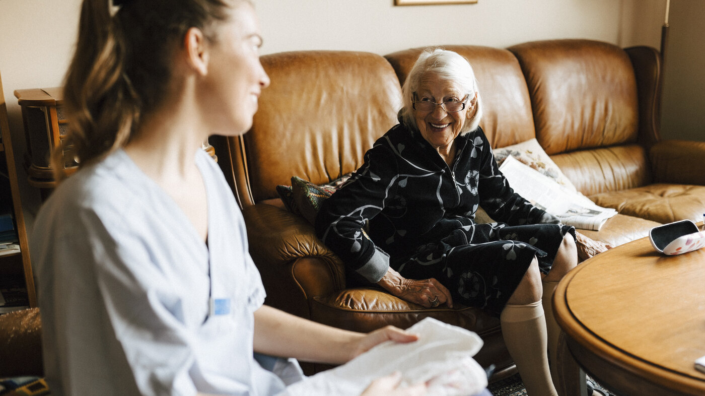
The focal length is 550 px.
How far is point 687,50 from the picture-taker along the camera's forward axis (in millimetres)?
3545

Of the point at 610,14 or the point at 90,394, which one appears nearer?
the point at 90,394

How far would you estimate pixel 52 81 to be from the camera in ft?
7.14

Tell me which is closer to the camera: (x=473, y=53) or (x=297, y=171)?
(x=297, y=171)

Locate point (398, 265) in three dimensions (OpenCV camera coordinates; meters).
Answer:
(0.15, 0.22, 1.78)

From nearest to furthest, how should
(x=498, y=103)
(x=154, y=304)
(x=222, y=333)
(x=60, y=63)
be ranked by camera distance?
(x=154, y=304)
(x=222, y=333)
(x=60, y=63)
(x=498, y=103)

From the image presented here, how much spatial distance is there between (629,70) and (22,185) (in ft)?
10.5

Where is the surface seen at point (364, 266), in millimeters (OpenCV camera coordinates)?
(35, 200, 1614)

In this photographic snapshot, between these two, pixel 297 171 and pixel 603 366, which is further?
pixel 297 171

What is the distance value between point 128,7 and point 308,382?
1.89 ft

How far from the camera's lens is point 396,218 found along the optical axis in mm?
1803

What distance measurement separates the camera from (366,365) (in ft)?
2.75

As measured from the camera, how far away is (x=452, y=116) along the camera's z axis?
1753 mm

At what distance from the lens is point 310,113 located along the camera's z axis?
7.38 ft

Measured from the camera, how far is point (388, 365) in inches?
32.5

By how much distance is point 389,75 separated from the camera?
8.08 feet

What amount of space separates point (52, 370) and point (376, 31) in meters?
2.38

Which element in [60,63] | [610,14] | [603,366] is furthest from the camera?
[610,14]

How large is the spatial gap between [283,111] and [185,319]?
61.7 inches

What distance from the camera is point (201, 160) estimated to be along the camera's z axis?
3.09 ft

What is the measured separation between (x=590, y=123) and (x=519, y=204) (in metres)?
1.38

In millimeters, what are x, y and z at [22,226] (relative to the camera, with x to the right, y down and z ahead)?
(-1200, 104, 2002)

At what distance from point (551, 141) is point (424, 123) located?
140 cm
